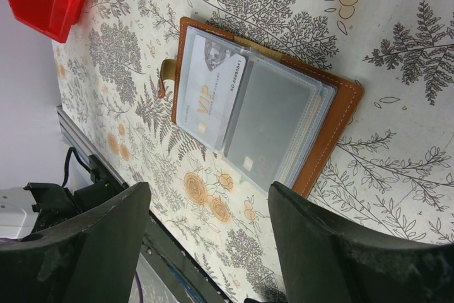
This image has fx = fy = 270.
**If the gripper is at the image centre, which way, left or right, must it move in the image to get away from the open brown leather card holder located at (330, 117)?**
left

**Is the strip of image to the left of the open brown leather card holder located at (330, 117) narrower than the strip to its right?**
no

